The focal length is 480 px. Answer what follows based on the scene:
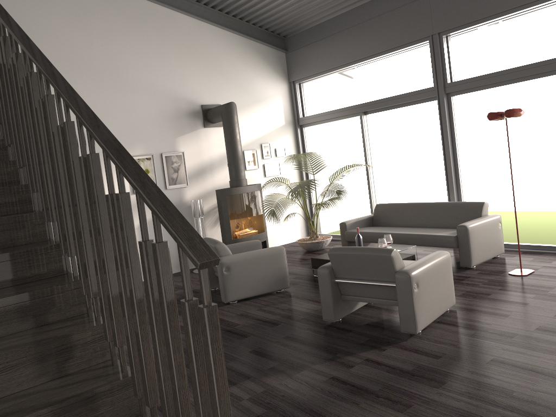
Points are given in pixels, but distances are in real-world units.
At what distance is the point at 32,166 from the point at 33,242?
0.45 metres

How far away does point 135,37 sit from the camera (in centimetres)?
745

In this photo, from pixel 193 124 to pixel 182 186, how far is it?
3.51 ft

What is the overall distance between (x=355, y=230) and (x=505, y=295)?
2673 millimetres

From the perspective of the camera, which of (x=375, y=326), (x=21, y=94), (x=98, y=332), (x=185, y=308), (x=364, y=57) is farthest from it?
(x=364, y=57)

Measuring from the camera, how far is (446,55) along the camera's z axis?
6793 millimetres

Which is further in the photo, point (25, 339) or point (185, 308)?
point (25, 339)

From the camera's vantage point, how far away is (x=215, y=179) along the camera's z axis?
324 inches

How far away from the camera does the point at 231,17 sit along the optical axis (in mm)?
8496

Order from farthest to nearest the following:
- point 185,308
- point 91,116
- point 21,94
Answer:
point 21,94 > point 91,116 > point 185,308

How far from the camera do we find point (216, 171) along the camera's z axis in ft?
27.1

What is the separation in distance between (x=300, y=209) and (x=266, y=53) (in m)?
3.04

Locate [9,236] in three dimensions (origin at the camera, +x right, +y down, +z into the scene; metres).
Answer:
(-1.53, 0.26, 2.74)

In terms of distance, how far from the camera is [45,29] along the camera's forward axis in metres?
6.64

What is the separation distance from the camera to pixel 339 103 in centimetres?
1019

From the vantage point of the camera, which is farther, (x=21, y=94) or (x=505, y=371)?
(x=505, y=371)

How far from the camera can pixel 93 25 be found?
7.06 m

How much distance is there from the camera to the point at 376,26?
7568 millimetres

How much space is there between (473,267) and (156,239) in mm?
5014

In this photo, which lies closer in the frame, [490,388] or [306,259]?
[490,388]

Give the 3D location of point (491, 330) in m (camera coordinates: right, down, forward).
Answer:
(1.69, 1.12, 3.81)

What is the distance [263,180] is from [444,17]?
4.06 metres

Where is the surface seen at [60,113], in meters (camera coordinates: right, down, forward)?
(-1.05, -0.37, 2.32)
